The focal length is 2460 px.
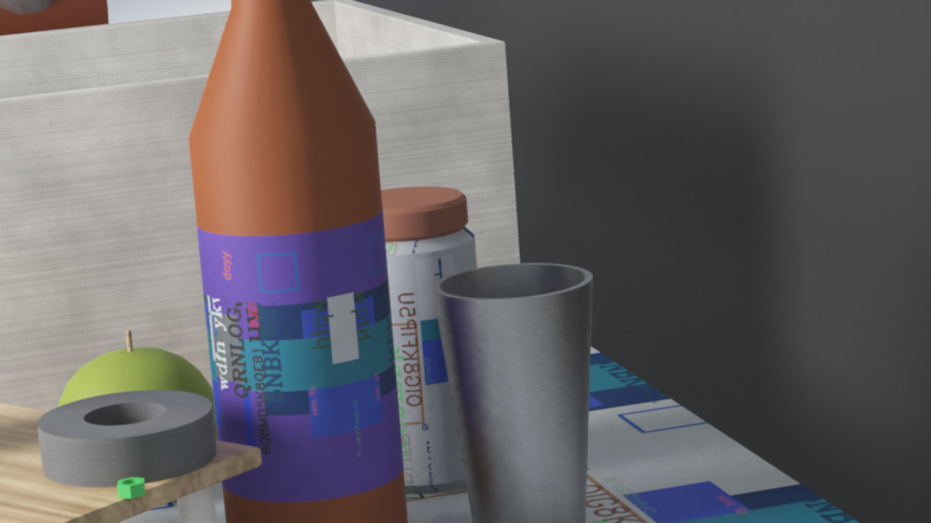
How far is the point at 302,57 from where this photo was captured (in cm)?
97.1

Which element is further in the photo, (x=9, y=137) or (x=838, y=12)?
(x=838, y=12)

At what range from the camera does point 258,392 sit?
98.7cm

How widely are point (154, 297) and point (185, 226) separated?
41 millimetres

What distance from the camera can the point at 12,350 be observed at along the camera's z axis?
127.6 cm

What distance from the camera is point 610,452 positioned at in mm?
1165

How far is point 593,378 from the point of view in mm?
1296

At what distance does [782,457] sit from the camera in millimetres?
1522

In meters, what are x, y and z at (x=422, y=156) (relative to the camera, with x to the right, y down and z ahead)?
(-0.023, -0.057, 1.333)

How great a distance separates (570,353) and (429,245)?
10.9 cm

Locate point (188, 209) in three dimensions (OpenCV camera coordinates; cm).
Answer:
(-14.5, -2.7, 129.5)

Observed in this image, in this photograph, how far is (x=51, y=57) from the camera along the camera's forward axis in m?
1.55

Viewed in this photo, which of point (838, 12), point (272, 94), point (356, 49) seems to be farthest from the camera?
point (356, 49)

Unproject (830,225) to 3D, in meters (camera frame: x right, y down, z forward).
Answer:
(0.208, -0.021, 1.408)

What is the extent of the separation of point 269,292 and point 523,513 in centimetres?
14.8

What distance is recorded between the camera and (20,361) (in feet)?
4.20

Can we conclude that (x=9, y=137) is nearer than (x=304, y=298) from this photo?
No

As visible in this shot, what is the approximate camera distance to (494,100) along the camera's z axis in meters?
1.34

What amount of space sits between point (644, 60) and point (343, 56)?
0.21 meters

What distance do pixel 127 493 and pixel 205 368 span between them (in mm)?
402

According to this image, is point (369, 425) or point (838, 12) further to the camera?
point (838, 12)

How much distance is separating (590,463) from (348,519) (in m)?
0.19

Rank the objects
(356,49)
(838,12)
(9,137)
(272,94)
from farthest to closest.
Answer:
(356,49) > (838,12) > (9,137) > (272,94)
